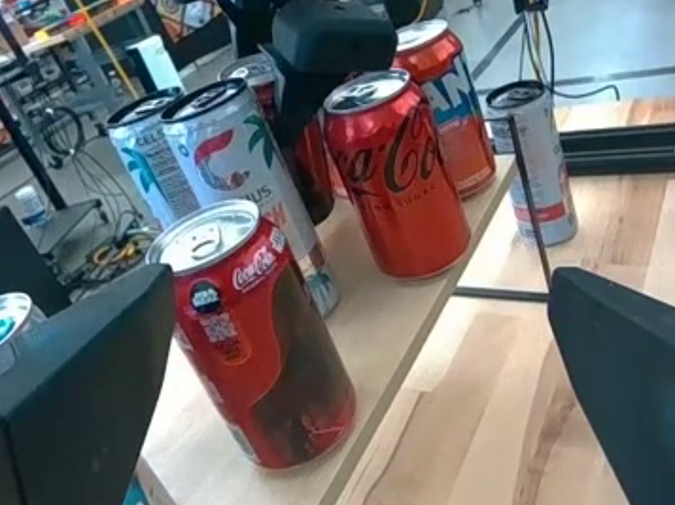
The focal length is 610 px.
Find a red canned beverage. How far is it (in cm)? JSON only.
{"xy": [254, 339], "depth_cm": 25.7}
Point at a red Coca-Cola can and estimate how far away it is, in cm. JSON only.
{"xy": [380, 129], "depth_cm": 34.8}
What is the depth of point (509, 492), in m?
0.40
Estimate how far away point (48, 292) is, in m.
2.63
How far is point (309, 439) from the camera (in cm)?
28.3
